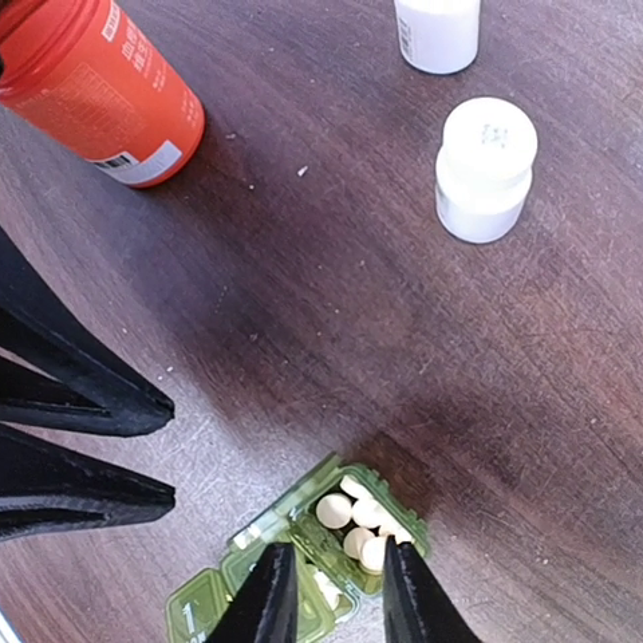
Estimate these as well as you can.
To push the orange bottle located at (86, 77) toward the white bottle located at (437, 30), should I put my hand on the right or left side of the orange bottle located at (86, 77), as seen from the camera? left
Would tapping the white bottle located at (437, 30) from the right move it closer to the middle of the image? yes
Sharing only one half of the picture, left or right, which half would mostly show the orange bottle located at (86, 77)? left
